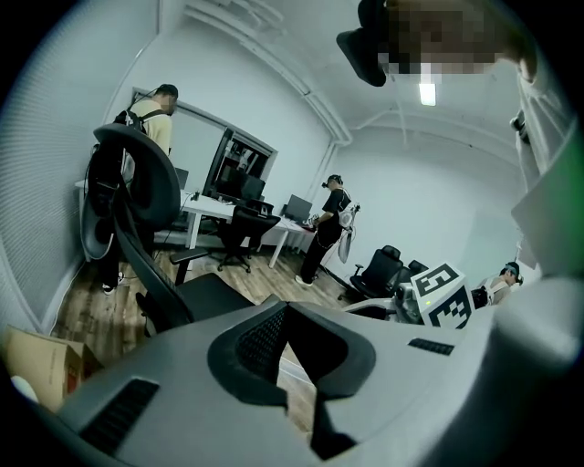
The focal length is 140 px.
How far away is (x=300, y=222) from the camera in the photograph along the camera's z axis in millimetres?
2938

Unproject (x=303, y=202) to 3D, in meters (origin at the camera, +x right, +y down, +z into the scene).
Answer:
(0.259, -0.648, 2.678)

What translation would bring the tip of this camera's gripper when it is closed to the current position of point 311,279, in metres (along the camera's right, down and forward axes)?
(0.356, 0.717, 2.164)

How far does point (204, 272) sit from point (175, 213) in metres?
1.63

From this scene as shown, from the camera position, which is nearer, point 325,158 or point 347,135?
point 347,135

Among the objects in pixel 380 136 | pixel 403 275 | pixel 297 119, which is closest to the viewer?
pixel 403 275

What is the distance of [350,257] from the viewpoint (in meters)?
2.68

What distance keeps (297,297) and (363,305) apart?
1.76 metres

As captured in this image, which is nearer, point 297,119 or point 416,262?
point 416,262

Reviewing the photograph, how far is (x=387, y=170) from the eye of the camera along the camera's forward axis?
227.3 centimetres

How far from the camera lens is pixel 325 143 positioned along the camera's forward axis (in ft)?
8.89

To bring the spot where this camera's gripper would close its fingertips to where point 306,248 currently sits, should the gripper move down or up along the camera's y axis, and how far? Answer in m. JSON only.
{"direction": "down", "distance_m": 0.297}

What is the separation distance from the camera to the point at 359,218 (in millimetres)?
2621

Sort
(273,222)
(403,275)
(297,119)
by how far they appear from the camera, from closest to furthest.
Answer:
1. (273,222)
2. (403,275)
3. (297,119)

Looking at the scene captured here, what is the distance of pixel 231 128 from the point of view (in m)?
1.59

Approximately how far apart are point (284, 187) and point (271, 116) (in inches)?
49.31

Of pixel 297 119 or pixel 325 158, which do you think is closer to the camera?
pixel 297 119

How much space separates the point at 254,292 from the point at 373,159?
331.4 cm

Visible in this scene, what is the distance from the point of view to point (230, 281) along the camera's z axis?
153.6cm

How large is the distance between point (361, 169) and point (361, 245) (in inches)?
65.06

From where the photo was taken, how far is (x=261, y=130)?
5.873 feet

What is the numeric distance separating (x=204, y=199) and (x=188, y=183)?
1.642 feet

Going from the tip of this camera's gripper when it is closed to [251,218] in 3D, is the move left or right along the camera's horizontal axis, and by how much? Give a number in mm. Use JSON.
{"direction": "left", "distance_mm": 403}

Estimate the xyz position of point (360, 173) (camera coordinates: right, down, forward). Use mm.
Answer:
(1521, -1316, 2640)

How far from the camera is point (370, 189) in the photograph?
249.7 cm

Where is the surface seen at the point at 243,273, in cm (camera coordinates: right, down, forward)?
(-64.5, 52.9, 179.5)

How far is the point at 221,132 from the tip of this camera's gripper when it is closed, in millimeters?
2320
